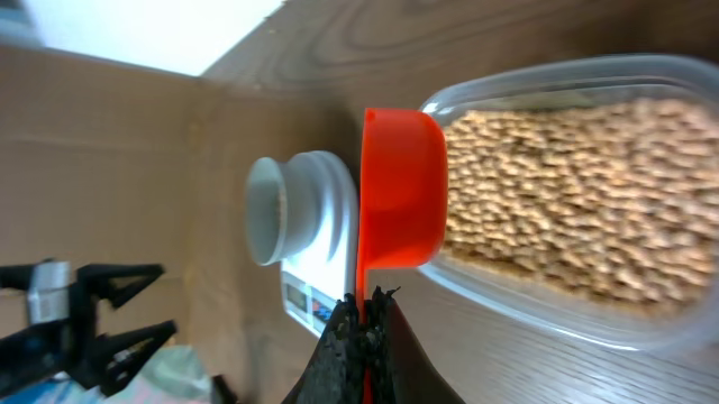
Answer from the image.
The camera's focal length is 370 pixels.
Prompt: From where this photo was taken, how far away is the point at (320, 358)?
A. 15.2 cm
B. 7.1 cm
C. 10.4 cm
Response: B

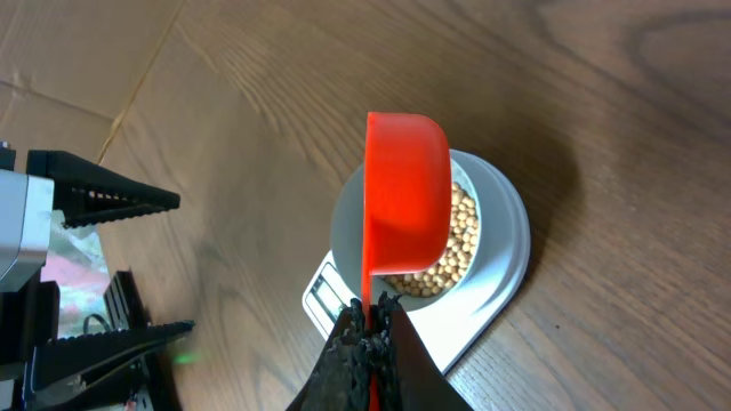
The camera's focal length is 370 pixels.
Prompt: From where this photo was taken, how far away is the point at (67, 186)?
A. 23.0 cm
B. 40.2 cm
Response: A

